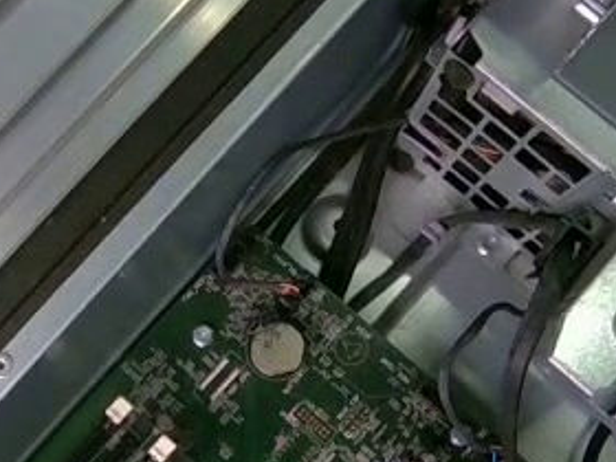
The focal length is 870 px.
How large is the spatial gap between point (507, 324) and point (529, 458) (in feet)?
0.169

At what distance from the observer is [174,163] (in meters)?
0.181

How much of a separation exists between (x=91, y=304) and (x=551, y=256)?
0.150 metres

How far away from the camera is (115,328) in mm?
285

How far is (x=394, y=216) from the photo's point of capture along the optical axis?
0.357 metres

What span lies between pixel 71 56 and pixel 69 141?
0.122ft

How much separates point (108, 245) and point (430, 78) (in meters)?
0.148

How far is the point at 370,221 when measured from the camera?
34.7cm

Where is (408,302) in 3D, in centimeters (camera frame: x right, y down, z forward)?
(3.8, 2.8, 34.6)

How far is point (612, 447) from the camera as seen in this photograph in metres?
0.338

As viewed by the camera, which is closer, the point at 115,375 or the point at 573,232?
the point at 573,232

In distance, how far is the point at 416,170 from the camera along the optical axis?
1.171ft

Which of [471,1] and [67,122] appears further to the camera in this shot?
[67,122]

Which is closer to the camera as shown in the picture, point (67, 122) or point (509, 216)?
point (509, 216)

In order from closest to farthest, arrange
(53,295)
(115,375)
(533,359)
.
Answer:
1. (53,295)
2. (533,359)
3. (115,375)

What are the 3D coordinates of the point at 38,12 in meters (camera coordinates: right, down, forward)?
(-0.115, -0.093, 0.369)

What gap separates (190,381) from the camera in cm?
31.7

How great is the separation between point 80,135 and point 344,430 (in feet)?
0.531

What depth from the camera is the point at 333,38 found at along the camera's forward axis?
0.630ft

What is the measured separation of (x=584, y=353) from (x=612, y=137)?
2.48 inches

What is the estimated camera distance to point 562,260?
0.268 metres

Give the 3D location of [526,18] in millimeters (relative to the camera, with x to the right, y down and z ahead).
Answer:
(63, -61, 270)

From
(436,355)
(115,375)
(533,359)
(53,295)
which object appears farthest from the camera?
(436,355)
